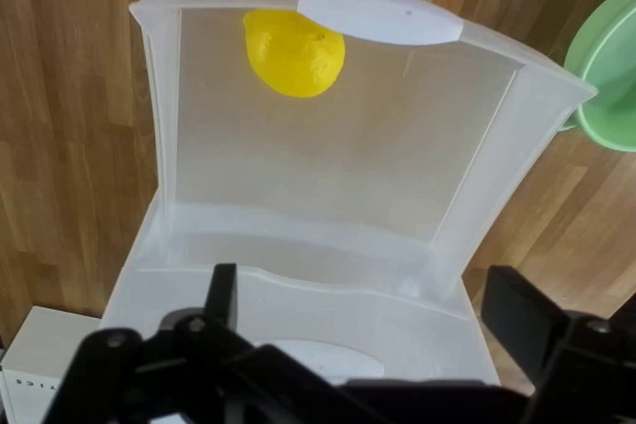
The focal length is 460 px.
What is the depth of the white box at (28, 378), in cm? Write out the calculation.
Actual size ≈ 17.4 cm
Opposite edges: (6, 417), (67, 312)
Size in the image = √((67 - 6)² + (417 - 312)²) = 121 px
Distance from the camera = focal length · actual size / size in the image = 460 · 17.4 / 121 = 66.1 cm
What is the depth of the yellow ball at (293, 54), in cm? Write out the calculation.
Actual size ≈ 5.9 cm
Opposite edges: (245, 31), (337, 76)
Size in the image = √((337 - 245)² + (76 - 31)²) = 102 px
Distance from the camera = focal length · actual size / size in the image = 460 · 5.9 / 102 = 26.6 cm
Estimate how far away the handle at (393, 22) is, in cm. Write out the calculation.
Actual size ≈ 7.4 cm
Opposite edges: (317, 22), (463, 22)
Size in the image = 463 - 317 = 146 px
Distance from the camera = focal length · actual size / size in the image = 460 · 7.4 / 146 = 23.3 cm
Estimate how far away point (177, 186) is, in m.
0.379
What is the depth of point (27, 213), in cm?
58.2
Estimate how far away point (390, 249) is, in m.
0.398
